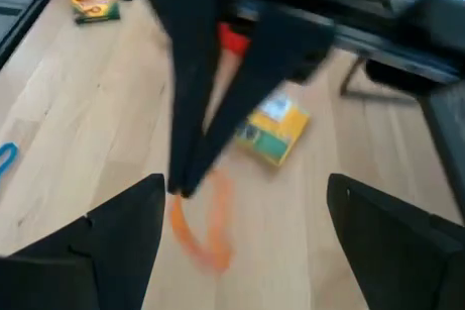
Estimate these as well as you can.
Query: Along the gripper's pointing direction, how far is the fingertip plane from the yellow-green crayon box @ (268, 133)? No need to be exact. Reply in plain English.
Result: Looks like 29 cm.
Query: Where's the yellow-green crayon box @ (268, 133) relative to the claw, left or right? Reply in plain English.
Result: The answer is right.
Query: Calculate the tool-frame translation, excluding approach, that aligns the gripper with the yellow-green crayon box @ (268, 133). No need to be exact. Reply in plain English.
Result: Go 5 cm to the right and 9 cm down.
